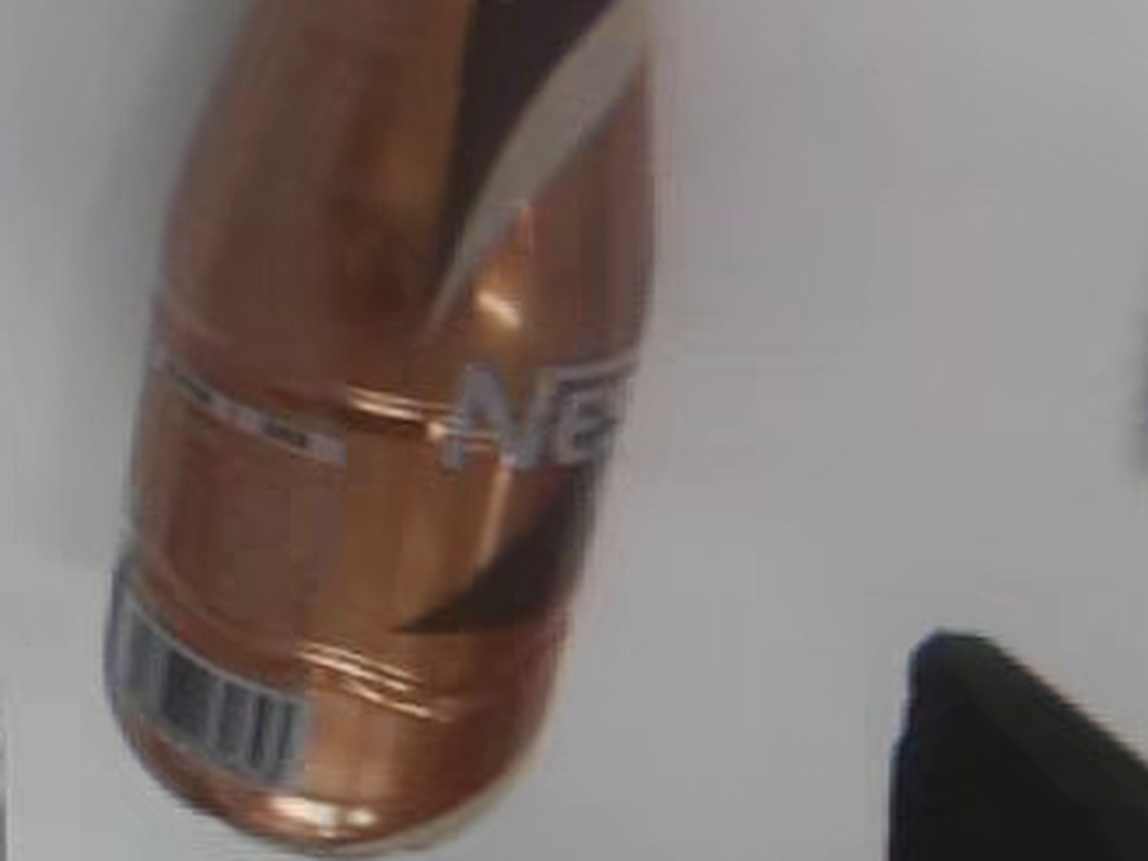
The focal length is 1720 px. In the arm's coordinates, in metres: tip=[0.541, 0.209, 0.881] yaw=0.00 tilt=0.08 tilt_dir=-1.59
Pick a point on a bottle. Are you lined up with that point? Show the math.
Bottle: at (404, 281)
Spot straight below the gripper: (446, 347)
Error right in the picture ≈ -0.005 m
Error up in the picture ≈ 0.006 m
Picture right, in the arm's axes = (cos(yaw), sin(yaw)) = (cos(0.00), sin(0.00)) = (1.000, 0.000)
Picture up, in the arm's axes = (-sin(yaw), cos(yaw)) = (0.000, 1.000)
Move = error right × picture right + error up × picture up = -0.005 × (1.000, 0.000) + 0.006 × (0.000, 1.000) = (-0.005, 0.006) m
New position = tip + move = (0.541, 0.209) + (-0.005, 0.006) = (0.536, 0.215) m
Length of the move = √((-0.005)² + 0.006²) = 0.008 m
Lined up (within 0.02 m)? 0.008 < 0.02, so yes
